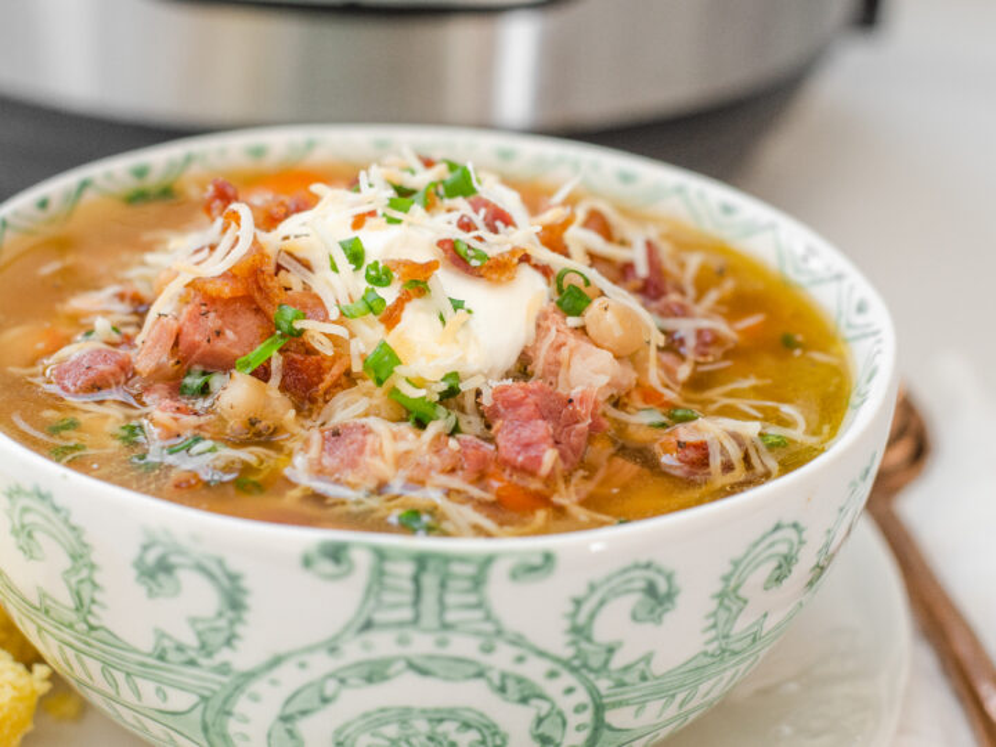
(1) How far would I have to move to get from the white bean at (251, 407) to the chopped green onion at (423, 410) in a straight line? A rough figure will do.
Solution: 3 cm
(2) What's the overall length of the chopped green onion at (423, 410)? A rough figure will do.
Solution: 1 cm
(3) Tell me the width of the white bean at (251, 407) in the real world. A rough figure will do.
Solution: 1 cm
(4) Which object has the greater depth, the carrot piece at (287, 181) or the bacon bit at (490, 267)?
Solution: the carrot piece
